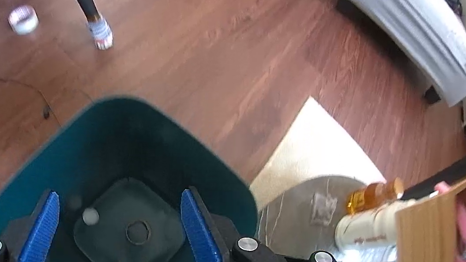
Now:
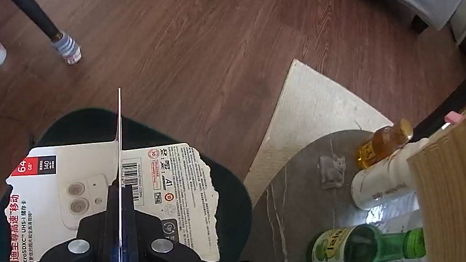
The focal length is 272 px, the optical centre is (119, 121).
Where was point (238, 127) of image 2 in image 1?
[245, 147]
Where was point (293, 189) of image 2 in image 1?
[285, 216]
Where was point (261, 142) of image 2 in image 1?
[262, 167]
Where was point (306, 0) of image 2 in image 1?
[333, 44]
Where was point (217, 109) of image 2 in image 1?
[229, 125]
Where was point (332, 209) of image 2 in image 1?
[315, 243]
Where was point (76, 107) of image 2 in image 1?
[96, 90]
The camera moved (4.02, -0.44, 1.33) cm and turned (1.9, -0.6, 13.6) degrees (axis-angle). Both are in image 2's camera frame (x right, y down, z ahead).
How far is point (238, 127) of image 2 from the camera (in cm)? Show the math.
In image 1: (245, 147)
Lens distortion: too large to triangulate
Depth by eye ≈ 53.3 cm
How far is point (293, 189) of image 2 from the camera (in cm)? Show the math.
In image 1: (285, 216)
Lens distortion: too large to triangulate
Depth by eye ≈ 33.5 cm
